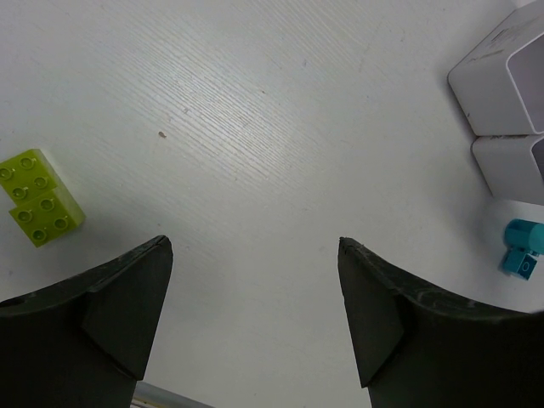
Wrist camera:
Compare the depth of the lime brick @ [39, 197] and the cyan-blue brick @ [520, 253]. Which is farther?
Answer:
the cyan-blue brick
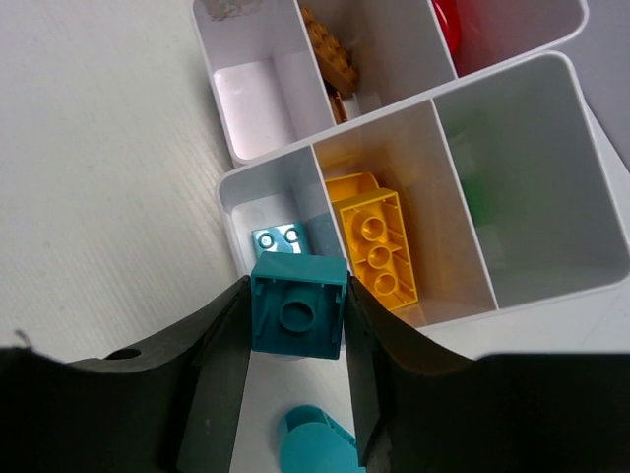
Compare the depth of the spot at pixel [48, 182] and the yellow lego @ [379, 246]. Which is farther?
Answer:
the spot at pixel [48, 182]
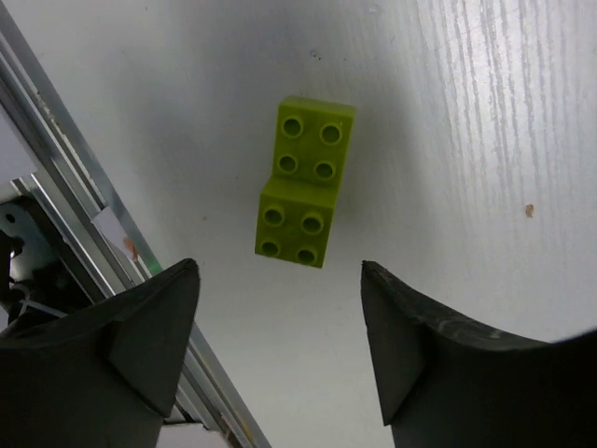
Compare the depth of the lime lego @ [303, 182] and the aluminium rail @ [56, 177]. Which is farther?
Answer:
the aluminium rail
